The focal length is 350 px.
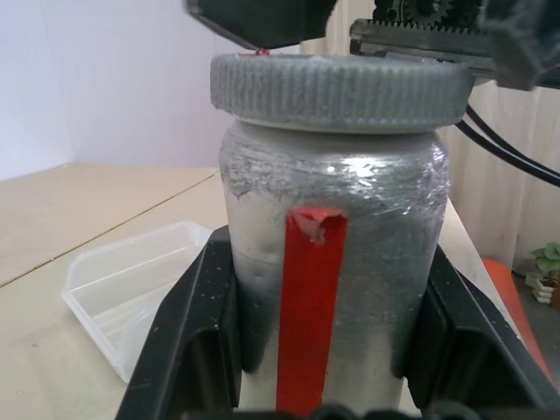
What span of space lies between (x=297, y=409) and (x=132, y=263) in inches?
8.67

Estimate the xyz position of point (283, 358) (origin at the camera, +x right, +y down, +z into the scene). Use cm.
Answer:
(0.1, 2.9, 6.6)

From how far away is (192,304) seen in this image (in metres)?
0.062

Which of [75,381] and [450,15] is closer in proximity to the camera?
[450,15]

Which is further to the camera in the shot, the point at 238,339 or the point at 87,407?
the point at 87,407

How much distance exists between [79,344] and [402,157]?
0.233 meters

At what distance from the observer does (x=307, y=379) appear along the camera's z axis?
0.219 ft

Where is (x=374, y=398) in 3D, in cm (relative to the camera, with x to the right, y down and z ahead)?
(2.0, 4.0, 7.1)

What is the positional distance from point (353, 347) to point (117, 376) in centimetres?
17.3

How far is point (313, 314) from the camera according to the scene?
6.1 centimetres

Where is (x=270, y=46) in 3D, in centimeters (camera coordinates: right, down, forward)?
(-0.3, -4.4, 9.4)

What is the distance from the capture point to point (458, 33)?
8.2 centimetres

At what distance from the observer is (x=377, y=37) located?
10.0 centimetres

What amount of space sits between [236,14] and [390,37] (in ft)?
0.145

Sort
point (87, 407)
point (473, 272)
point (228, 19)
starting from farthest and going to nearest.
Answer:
1. point (473, 272)
2. point (87, 407)
3. point (228, 19)

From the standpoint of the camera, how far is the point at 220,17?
0.077 m

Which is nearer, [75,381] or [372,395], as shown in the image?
[372,395]

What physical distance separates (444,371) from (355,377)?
1.6cm

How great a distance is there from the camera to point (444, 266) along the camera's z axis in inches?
2.82

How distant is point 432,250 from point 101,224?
432 millimetres

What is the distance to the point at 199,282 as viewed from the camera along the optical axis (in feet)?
0.218

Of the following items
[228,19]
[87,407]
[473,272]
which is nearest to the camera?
[228,19]

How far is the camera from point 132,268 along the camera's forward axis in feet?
0.850
